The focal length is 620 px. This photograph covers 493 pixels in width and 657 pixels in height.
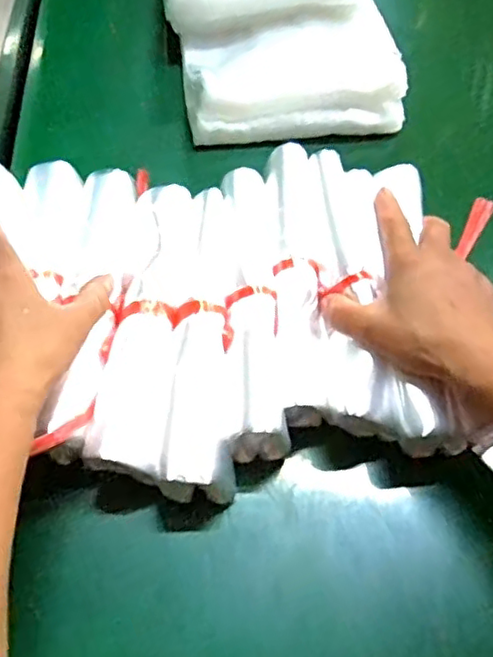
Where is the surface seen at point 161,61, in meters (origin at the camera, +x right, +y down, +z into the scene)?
(-0.082, -0.259, 0.579)

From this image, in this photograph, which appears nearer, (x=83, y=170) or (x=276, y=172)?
(x=276, y=172)

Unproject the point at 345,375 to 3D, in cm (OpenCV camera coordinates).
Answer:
(6.3, 2.9, 40.0)

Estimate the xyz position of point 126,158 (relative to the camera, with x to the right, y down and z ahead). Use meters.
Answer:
(-0.107, -0.153, 0.542)

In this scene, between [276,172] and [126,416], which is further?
[276,172]

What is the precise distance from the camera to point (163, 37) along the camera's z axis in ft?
1.93

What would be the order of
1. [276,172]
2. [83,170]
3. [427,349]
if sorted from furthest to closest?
1. [83,170]
2. [276,172]
3. [427,349]

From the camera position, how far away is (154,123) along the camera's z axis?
556 millimetres

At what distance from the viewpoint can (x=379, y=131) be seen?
54.6 centimetres

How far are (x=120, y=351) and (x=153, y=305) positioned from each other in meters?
0.04

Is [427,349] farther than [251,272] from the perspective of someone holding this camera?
No

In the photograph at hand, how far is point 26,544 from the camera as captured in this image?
37.8 centimetres

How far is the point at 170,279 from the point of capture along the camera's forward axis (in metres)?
0.41

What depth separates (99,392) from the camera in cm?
38.3

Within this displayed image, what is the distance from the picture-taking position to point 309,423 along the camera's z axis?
434 millimetres

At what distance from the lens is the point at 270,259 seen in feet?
1.41

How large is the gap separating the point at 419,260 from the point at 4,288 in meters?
0.25

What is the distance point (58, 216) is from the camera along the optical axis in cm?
44.5

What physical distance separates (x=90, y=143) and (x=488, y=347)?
0.38 m

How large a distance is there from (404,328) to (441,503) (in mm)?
123

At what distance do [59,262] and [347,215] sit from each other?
207mm

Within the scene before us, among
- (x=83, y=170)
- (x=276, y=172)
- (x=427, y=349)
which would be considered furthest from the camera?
(x=83, y=170)

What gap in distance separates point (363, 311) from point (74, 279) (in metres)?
0.20
